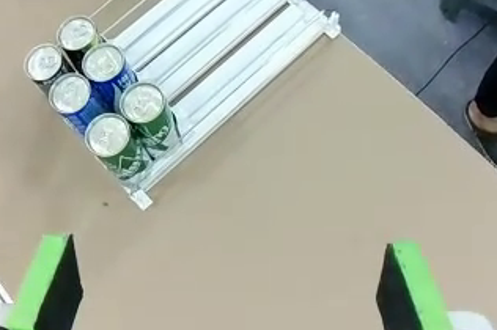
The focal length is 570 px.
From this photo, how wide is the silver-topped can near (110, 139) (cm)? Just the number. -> 5
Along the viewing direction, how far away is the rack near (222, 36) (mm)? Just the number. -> 819
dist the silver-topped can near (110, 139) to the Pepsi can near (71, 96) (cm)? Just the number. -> 8
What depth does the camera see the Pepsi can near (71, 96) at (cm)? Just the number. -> 65
